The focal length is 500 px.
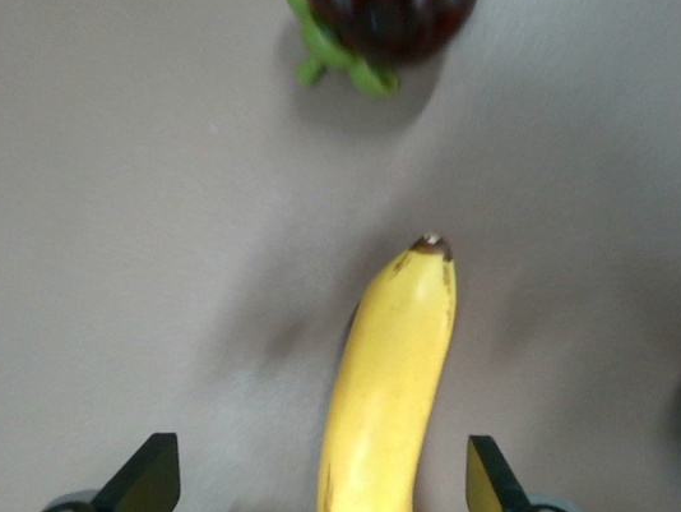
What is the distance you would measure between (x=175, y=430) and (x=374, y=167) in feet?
0.472

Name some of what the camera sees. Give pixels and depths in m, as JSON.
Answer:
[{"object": "banana", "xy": [389, 397], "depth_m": 0.171}, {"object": "green calyx", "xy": [329, 47], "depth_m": 0.170}]

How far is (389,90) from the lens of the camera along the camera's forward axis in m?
0.188

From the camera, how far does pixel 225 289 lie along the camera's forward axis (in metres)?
0.212

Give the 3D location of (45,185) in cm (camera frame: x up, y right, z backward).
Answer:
(3.0, -12.7, -21.6)

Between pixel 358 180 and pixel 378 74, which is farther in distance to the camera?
pixel 358 180

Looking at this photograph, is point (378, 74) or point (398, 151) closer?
point (378, 74)

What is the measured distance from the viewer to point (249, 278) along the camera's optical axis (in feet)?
0.692

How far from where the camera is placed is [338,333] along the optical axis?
0.688 feet

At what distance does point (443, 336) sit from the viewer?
17.3cm

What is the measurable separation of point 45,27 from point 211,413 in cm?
17.7

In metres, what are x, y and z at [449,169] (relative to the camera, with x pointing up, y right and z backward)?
(0.035, 0.044, -0.201)

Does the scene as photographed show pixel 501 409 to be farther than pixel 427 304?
Yes

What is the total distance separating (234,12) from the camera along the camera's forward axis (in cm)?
20.4

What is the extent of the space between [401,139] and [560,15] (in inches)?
3.05

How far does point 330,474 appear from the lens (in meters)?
0.179

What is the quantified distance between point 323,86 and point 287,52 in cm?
2.0

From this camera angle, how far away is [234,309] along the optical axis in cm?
21.2
